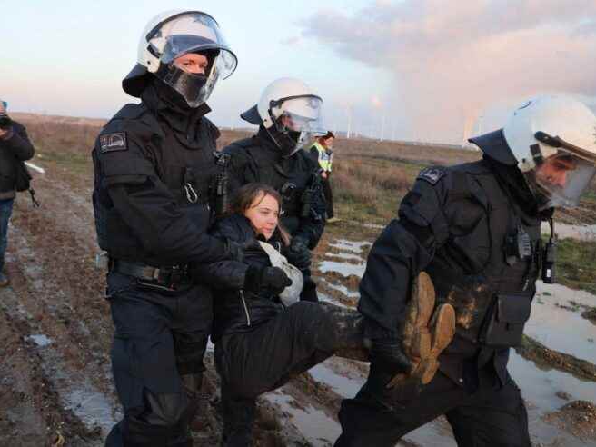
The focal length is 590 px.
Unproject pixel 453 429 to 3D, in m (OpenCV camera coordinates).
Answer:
(0.83, 1.09, 3.12)

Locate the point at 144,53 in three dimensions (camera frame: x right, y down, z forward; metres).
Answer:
(-0.79, -0.88, 3.09)

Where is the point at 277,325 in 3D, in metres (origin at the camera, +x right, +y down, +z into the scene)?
(-0.10, 0.51, 2.98)

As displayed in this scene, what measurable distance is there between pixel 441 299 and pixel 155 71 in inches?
71.8

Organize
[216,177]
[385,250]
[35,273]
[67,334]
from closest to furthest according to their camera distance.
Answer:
[385,250]
[216,177]
[67,334]
[35,273]

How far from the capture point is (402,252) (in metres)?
2.67

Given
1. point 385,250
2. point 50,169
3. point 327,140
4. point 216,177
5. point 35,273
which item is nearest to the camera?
point 385,250

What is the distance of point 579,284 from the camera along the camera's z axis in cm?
896

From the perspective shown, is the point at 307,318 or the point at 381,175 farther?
the point at 381,175

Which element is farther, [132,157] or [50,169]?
[50,169]

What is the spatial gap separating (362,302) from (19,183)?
18.2 ft

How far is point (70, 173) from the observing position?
19558mm

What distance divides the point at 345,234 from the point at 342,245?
3.78 feet

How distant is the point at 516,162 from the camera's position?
9.06ft

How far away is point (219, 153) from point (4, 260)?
6026mm

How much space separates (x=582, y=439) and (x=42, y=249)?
7590mm

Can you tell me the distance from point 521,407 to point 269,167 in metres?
2.41

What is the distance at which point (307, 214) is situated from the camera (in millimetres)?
4531

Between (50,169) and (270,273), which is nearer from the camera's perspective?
(270,273)

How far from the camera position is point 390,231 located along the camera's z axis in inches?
108

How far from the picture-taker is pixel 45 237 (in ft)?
31.9

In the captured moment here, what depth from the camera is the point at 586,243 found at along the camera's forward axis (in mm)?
12386

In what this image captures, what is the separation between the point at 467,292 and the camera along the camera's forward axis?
9.05 ft
